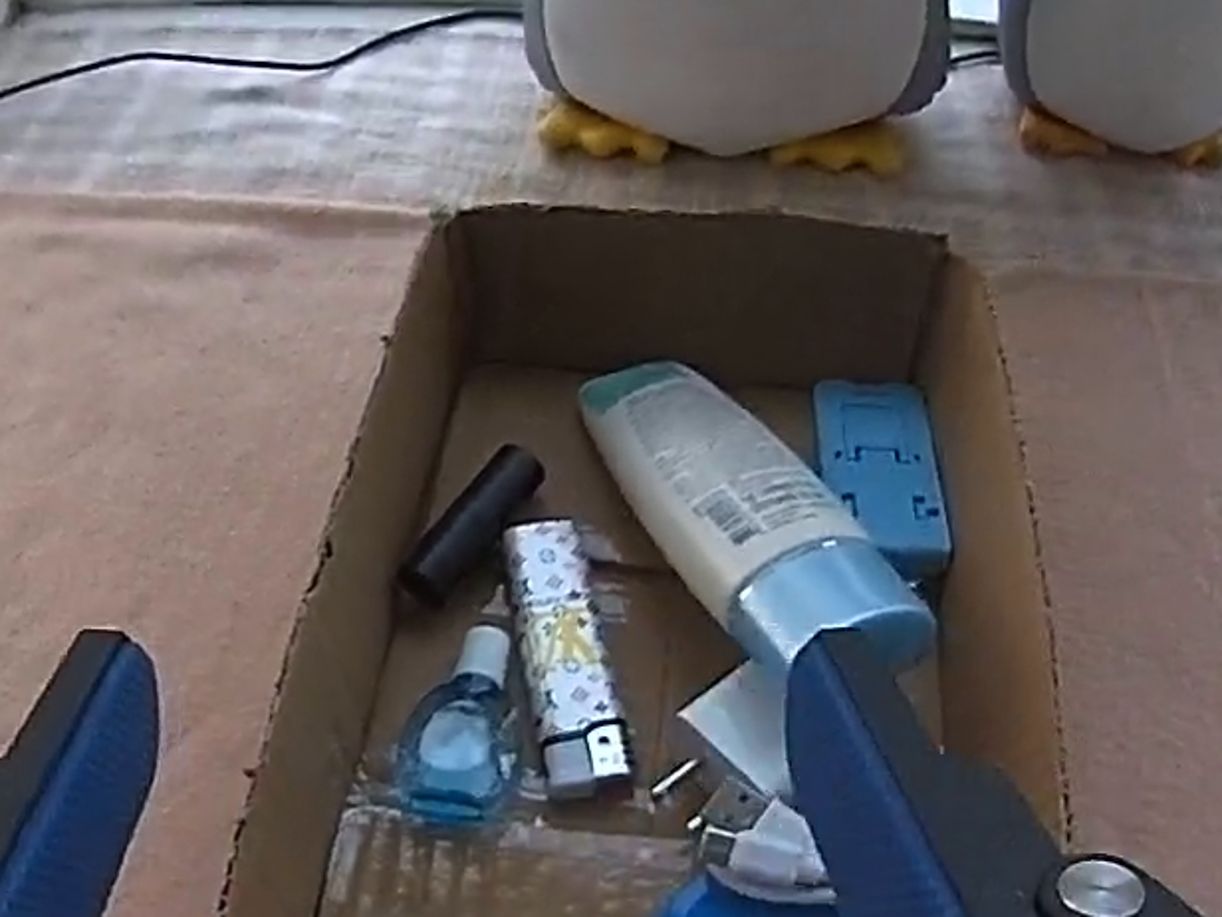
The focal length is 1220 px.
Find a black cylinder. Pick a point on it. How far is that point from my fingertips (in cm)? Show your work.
Where the fingertips would meet: at (474, 649), depth ≈ 13.1 cm
Black cylinder: at (479, 513), depth ≈ 34.2 cm
Ahead = object depth - fingertip depth = 34.2 - 13.1 = 21.1 cm
Right of the fingertips ≈ 0.1 cm
Down from the fingertips ≈ 1.6 cm
Total distance = √(ahead² + right² + down²) = √(21.1² + 0.1² + 1.6²) = 21.2 cm
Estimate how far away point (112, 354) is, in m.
0.432
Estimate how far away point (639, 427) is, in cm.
34.9
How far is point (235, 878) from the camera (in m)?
0.224
